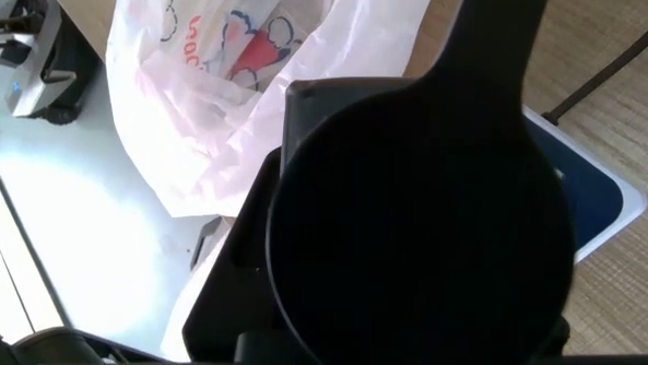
Operator: For this image, determine the depth of the point at x=595, y=291. No need to be exact.
Robot: Judging by eye, the point at x=595, y=291 is 18 centimetres from the camera.
Operator: Could you estimate how far the point at x=126, y=67 is from the camera? No need to be exact.
Robot: Along the camera's viewing axis, the point at x=126, y=67 is 23 centimetres out.
Operator: the depth at the point at x=640, y=55? No need to be exact.
Robot: Judging by eye, the point at x=640, y=55 is 18 centimetres from the camera.
Operator: how far apart the point at x=640, y=55 and the point at x=629, y=283
No need to be exact.
Robot: The point at x=640, y=55 and the point at x=629, y=283 are 11 centimetres apart.
